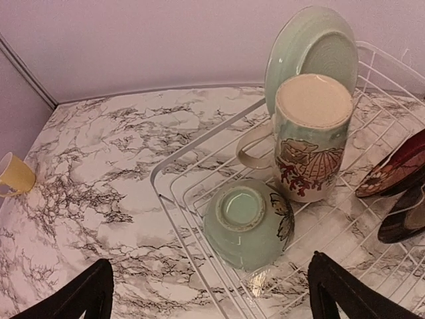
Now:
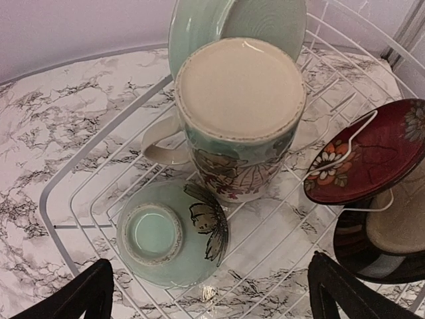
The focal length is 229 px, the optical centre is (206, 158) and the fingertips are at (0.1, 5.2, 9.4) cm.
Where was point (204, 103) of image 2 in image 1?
[293, 107]
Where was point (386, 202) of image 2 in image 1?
[418, 199]
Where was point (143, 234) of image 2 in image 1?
[233, 208]
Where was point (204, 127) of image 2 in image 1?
[294, 119]
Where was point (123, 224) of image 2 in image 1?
[219, 199]
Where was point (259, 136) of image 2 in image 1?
[326, 125]
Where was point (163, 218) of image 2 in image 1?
[250, 198]
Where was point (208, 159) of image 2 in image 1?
[292, 147]
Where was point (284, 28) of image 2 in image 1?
[341, 72]
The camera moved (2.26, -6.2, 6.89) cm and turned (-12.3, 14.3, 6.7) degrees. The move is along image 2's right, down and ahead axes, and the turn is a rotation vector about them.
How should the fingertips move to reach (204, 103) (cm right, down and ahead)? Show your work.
Match in image 1: (293, 107)
Lens distortion: too large to triangulate
Depth ≈ 11.8 cm
Right of the camera = (x - centre x) * depth / focal length = (204 - 206) * 11.8 / 229 = -0.1 cm
Down from the camera = (y - centre y) * depth / focal length = (103 - 158) * 11.8 / 229 = -2.8 cm
From the fingertips = (right, down, depth) - fingertips = (-0.1, -2.8, 11.8) - (0.1, 5.2, 9.4) = (-0.2, -8.0, 2.4) cm
Between the fingers? no
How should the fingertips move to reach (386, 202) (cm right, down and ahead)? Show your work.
Match in image 1: (418, 199)
Lens distortion: large, but it has little effect on this depth
Corrected for the turn = (418, 199) rotated by (12.3, -14.3, -6.7) degrees = (330, 129)
Shift in y = 129 - 202 = -73 px
Pixels from centre = 129 - 158 = -29 px
Depth = (focal length * move down - pixels from centre * move ahead) / shift = (229 * (-6.2) - (-29) * 6.89) / (-73) = (-1419.8 - (-199.81)) / (-73) = -1219.99 / (-73) = 16.7 cm
Right of the camera ≈ 16.9 cm
Down from the camera ≈ 4.2 cm
From the fingertips = (right, down, depth) - fingertips = (16.9, 4.2, 16.7) - (0.1, 5.2, 9.4) = (16.8, -1.0, 7.3) cm
Between the fingers? no
